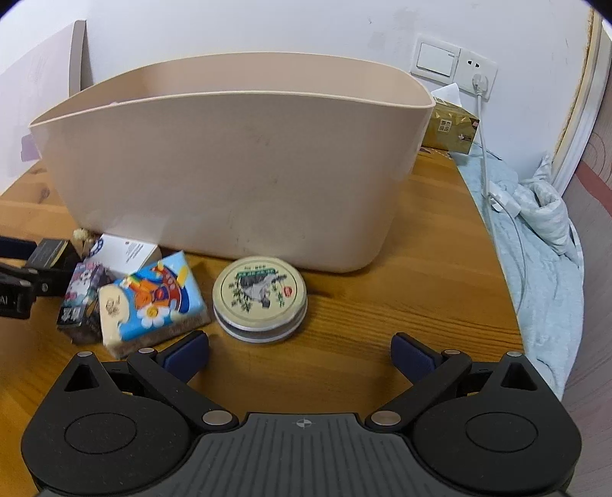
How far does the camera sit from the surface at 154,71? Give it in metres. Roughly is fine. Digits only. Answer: 0.24
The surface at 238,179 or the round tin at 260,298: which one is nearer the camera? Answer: surface at 238,179
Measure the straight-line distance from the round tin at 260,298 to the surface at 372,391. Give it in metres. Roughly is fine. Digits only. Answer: 0.08
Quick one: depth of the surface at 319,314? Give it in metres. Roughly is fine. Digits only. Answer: 0.17
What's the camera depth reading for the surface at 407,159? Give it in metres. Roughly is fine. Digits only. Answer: 0.12
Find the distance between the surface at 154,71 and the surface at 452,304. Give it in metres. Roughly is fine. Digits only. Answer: 0.39
